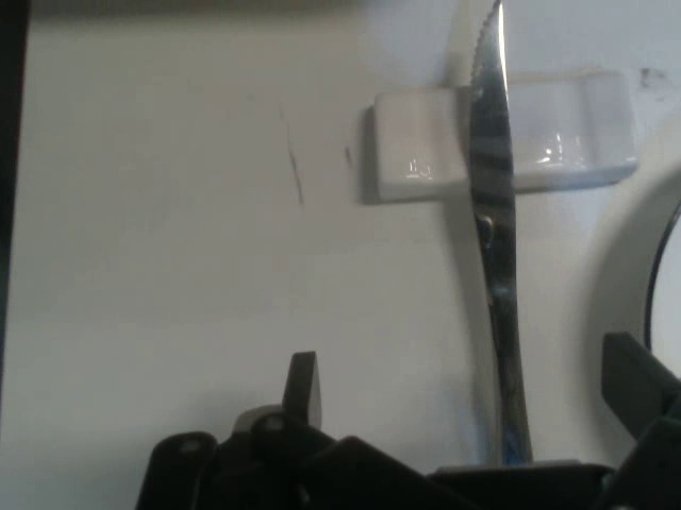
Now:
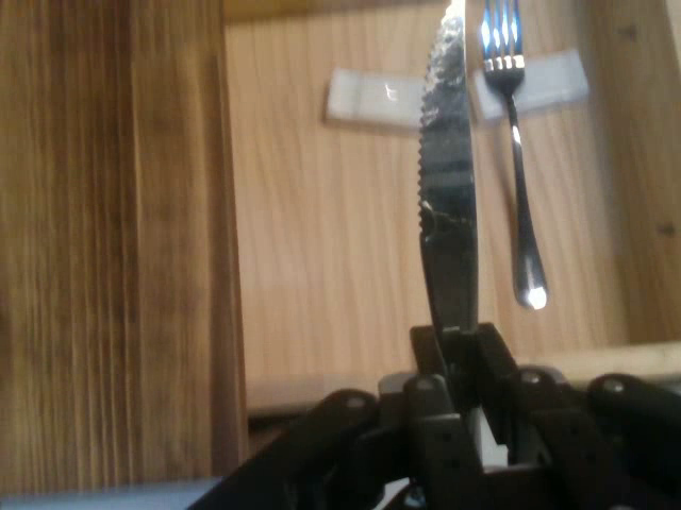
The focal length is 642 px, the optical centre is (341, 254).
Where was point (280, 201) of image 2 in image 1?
out of view
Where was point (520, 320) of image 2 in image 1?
out of view
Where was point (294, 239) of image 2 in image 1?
out of view
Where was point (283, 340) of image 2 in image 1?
out of view
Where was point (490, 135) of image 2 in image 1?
out of view
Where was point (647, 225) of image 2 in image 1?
out of view
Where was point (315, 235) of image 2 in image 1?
out of view
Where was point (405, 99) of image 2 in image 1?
out of view
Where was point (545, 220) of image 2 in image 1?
out of view
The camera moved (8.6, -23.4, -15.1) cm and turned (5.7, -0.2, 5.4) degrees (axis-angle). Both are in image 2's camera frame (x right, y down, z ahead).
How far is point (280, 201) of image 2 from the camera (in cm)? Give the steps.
Match in image 1: out of view, so can't triangulate
Depth by eye: about 47.3 cm
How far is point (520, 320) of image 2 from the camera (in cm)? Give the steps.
Match in image 1: out of view, so can't triangulate
Depth by eye: about 44.3 cm
